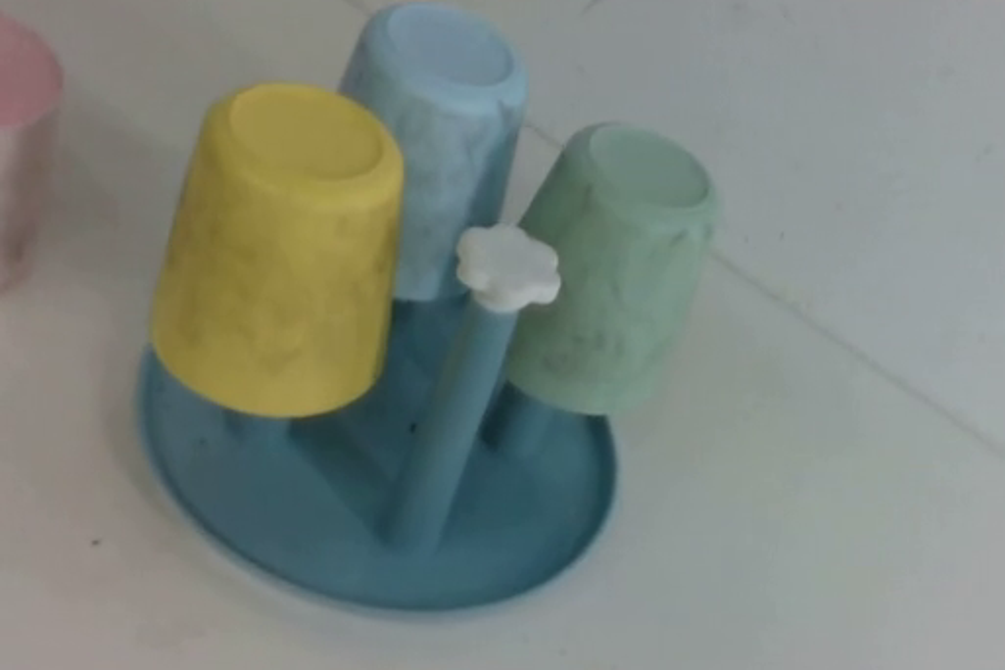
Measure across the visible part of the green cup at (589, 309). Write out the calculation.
True size ≈ 10.2 cm
Edge pixels: (558, 406), (648, 134)
Apparent size = sqrt((648 - 558)^2 + (406 - 134)^2) = 287 px
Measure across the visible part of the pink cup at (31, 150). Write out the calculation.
True size ≈ 8.8 cm
Edge pixels: (31, 32), (31, 265)
Apparent size = 265 - 32 = 233 px
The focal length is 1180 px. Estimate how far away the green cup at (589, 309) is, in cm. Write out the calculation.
Depth = focal length * true size / apparent size = 1180 * 10.2 / 287 = 41.9 cm
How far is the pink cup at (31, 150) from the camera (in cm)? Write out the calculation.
Depth = focal length * true size / apparent size = 1180 * 8.8 / 233 = 44.6 cm
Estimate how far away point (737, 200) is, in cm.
62.7
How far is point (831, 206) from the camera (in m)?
0.604
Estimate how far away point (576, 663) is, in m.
0.440
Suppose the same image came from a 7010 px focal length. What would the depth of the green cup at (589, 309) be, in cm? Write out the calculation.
Depth = focal length * true size / apparent size = 7010 * 10.2 / 287 = 249.1 cm
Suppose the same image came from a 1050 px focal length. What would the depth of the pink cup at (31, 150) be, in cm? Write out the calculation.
Depth = focal length * true size / apparent size = 1050 * 8.8 / 233 = 39.7 cm
